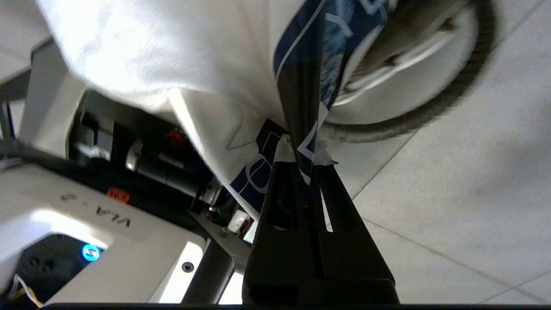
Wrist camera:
Report the depth value at the spot at pixel (521, 19). Report lengths in cm. Digits only.
45.4

I need to know which is nearer the camera, the spot at pixel (527, 127) or the spot at pixel (507, 279).
spot at pixel (527, 127)

Is the spot at pixel (521, 61) in front of the spot at pixel (514, 255), as seen from the camera? (Y/N)
Y.

How far is the spot at pixel (527, 127) to the spot at pixel (514, 255) (cm)? Digits only.
43.2

